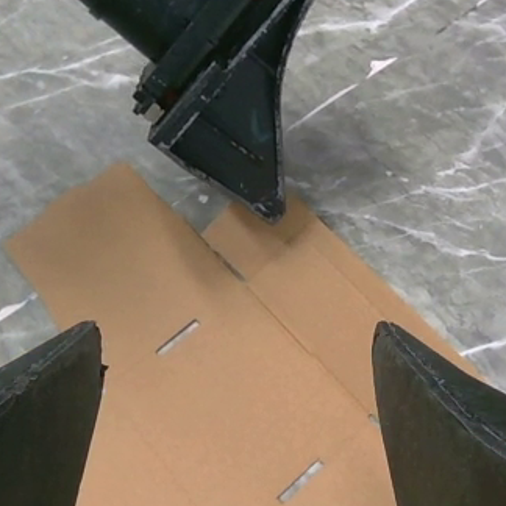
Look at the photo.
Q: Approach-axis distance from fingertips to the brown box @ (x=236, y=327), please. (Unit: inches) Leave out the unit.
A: 4.7
